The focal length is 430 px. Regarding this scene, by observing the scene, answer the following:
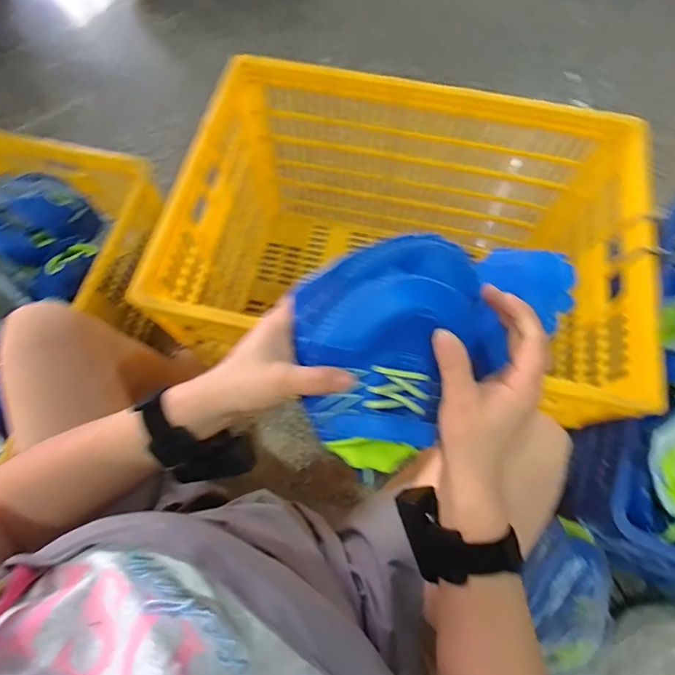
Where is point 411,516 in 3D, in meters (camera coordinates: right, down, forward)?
(0.061, 0.148, 0.356)

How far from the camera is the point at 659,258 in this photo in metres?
0.57

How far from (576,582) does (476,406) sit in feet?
1.65

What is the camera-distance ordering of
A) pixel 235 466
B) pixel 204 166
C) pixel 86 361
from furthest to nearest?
pixel 204 166 → pixel 86 361 → pixel 235 466

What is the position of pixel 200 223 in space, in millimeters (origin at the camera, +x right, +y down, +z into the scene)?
(-221, -184, 681)

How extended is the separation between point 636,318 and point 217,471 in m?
0.56

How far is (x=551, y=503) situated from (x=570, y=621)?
0.937 feet

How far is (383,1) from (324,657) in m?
1.70

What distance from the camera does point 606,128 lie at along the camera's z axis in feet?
2.18

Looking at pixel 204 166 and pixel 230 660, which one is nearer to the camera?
pixel 230 660

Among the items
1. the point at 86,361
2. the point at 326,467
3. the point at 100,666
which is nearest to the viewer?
the point at 100,666

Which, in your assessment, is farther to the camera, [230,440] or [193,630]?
[230,440]

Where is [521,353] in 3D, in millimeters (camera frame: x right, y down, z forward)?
(126, 11, 294)

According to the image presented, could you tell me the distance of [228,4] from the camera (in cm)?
137.2

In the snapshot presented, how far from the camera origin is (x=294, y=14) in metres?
1.42

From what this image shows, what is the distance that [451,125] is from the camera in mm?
1125

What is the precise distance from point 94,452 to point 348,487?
62.4cm

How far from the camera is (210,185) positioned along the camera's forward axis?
69.8 centimetres

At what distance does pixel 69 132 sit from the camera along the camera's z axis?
4.126 ft

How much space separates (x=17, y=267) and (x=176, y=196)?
355mm

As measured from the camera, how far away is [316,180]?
943mm

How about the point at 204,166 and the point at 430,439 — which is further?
the point at 204,166

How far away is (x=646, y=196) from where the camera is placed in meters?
0.62
